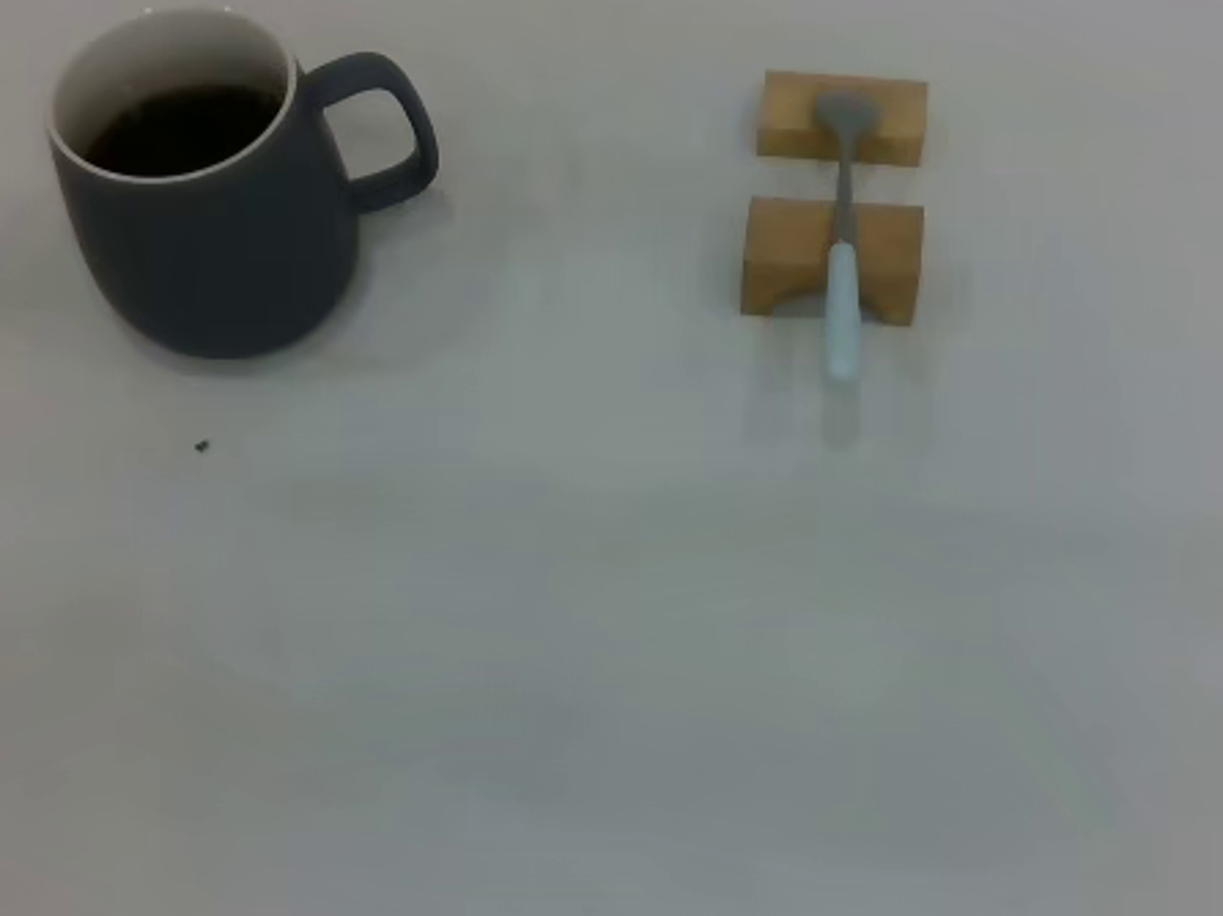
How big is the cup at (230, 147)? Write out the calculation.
Actual size ≈ 10.4 cm
Edge pixels: (110, 301), (298, 62)
Apparent size = sqrt((298 - 110)^2 + (301 - 62)^2) = 304 px
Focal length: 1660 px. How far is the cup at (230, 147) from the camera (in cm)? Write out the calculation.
Depth = focal length * actual size / apparent size = 1660 * 10.4 / 304 = 56.8 cm
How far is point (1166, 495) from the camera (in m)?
0.547
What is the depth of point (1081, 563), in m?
0.536
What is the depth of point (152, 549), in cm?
55.0
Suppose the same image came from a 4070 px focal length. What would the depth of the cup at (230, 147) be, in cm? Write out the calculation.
Depth = focal length * actual size / apparent size = 4070 * 10.4 / 304 = 139.2 cm
